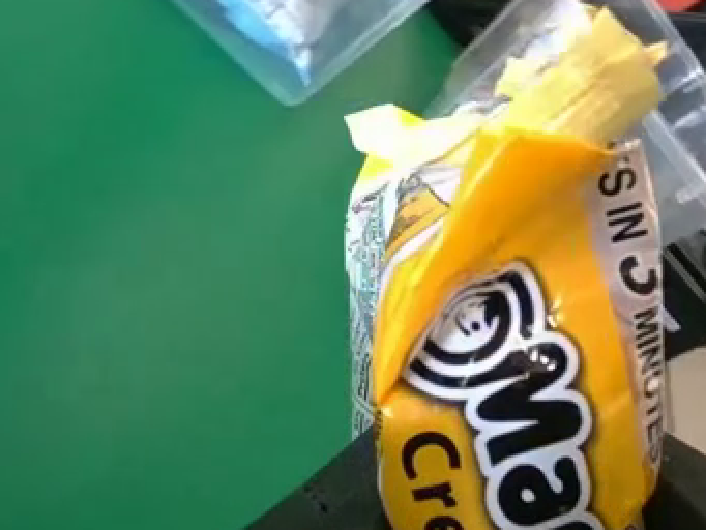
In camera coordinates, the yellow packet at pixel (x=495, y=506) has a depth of 0.067 meters.
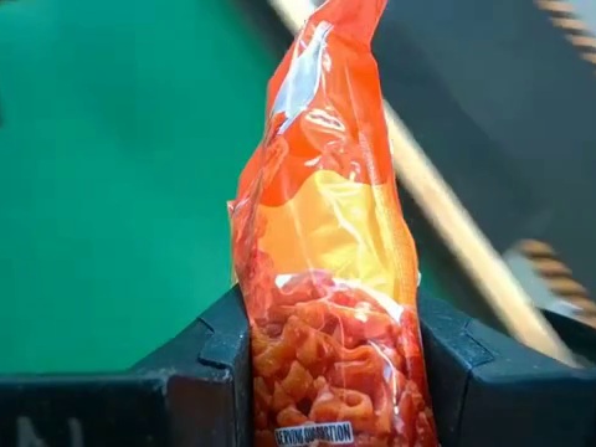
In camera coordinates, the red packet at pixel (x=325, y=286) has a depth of 0.074 meters.
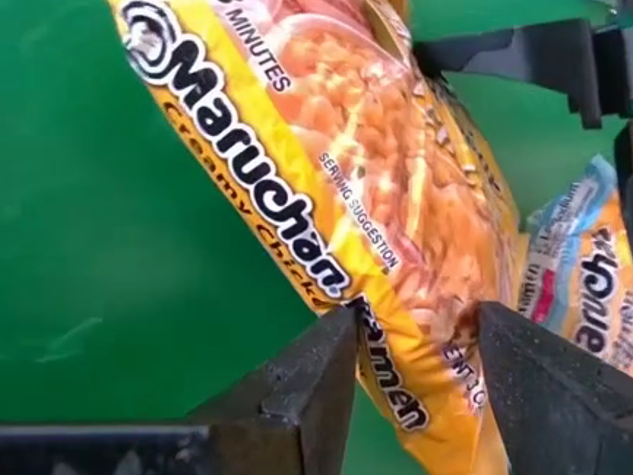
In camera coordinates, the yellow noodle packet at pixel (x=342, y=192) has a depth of 0.098 meters.
